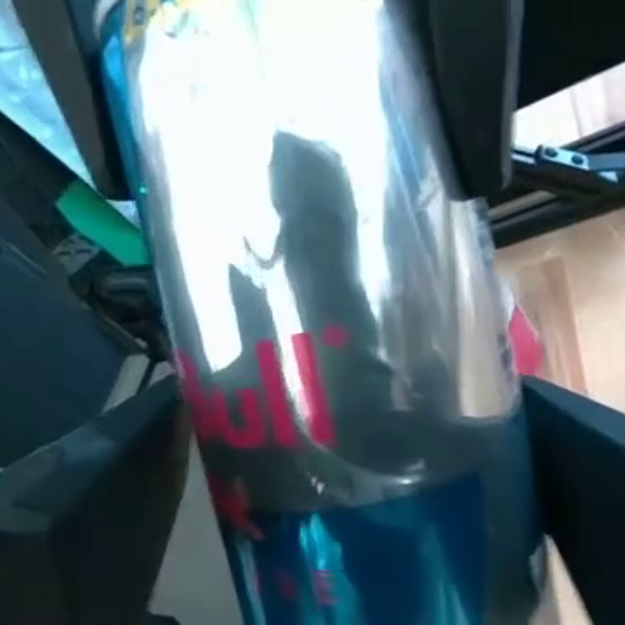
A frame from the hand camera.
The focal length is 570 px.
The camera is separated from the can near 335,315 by 7 cm.
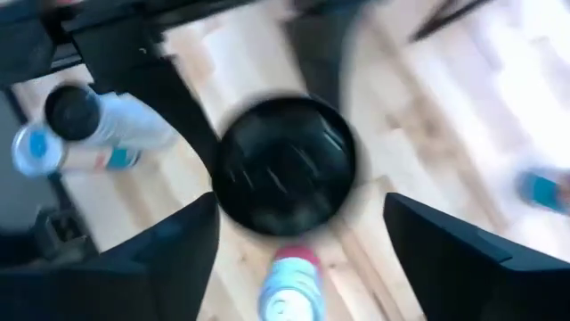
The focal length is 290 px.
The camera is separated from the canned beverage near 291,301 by 27 cm.
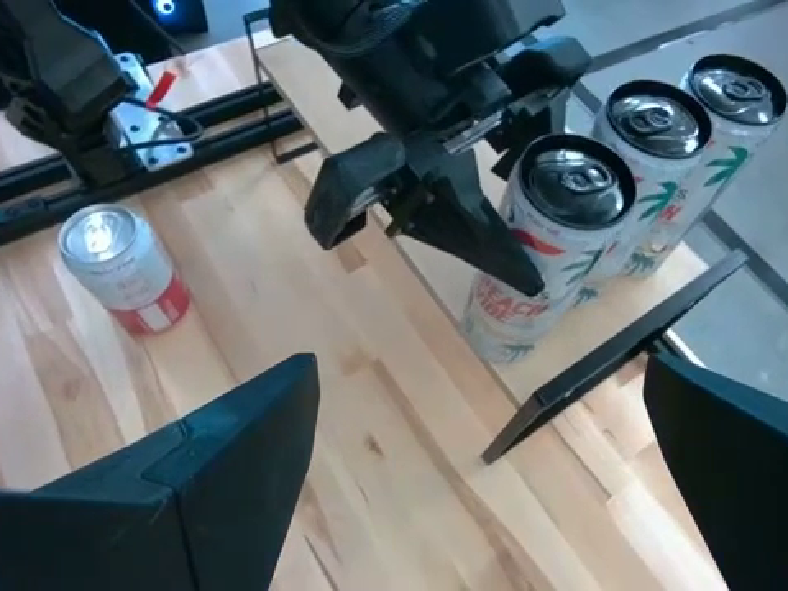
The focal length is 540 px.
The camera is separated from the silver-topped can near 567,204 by 24 cm.
